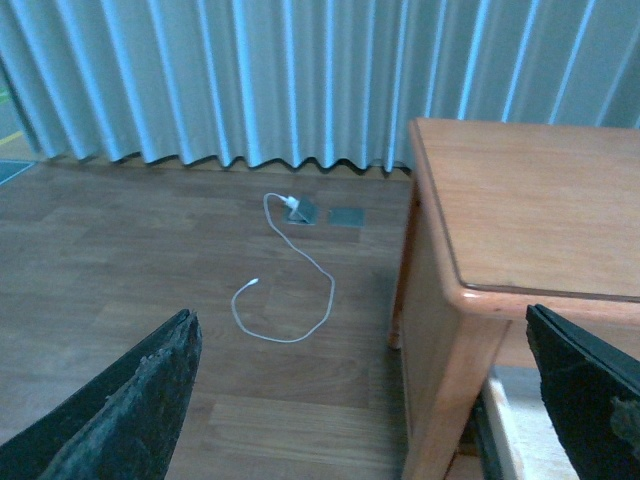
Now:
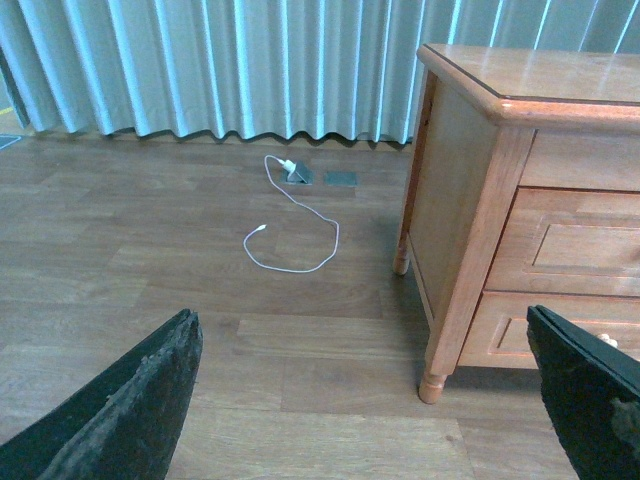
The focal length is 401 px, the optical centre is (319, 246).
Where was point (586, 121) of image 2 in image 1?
[574, 320]
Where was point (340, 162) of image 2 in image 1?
[348, 195]
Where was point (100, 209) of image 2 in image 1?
[94, 253]
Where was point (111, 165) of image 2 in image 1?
[114, 198]
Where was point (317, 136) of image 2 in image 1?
[326, 164]
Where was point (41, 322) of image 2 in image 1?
[12, 397]
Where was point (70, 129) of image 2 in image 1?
[79, 155]
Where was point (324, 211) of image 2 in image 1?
[323, 260]
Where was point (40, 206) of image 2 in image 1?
[37, 248]
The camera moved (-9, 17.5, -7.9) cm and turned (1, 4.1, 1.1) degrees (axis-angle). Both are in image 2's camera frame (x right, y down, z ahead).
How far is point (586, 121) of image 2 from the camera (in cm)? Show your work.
Match in image 1: (574, 320)
Lens distortion: small
With the camera's turn undone = (574, 320) rotated by (-1, -4.1, -1.1) degrees = (537, 320)
Disparity in y = 320 - 121 = 199 px
Pixels from centre = 320 - 246 = 74 px
Depth = (focal length * move down - pixels from centre * move ahead) / disparity = (401 * 17.5 - 74 * (-7.9)) / 199 = (7017.5 - (-584.6)) / 199 = 7602.1 / 199 = 38.2 cm
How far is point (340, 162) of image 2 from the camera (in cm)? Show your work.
Match in image 1: (348, 195)
Lens distortion: small
With the camera's turn undone = (348, 195) rotated by (-1, -4.1, -1.1) degrees = (318, 202)
Disparity in y = 202 - 162 = 40 px
Pixels from centre = 202 - 246 = -44 px
Depth = (focal length * move down - pixels from centre * move ahead) / disparity = (401 * 17.5 - (-44) * (-7.9)) / 40 = (7017.5 - 347.6) / 40 = 6669.9 / 40 = 166.7 cm
